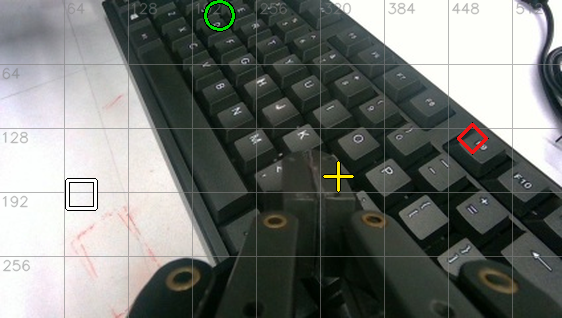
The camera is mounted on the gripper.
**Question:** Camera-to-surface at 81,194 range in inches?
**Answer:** 5.5 in

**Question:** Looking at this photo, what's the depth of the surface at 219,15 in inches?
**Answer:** 7.1 in

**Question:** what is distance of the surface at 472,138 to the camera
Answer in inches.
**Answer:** 4.7 in

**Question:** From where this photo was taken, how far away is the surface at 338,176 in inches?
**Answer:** 3.2 in

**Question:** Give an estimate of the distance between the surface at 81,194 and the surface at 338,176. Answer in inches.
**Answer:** 5.0 in

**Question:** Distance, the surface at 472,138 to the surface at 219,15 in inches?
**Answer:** 6.2 in

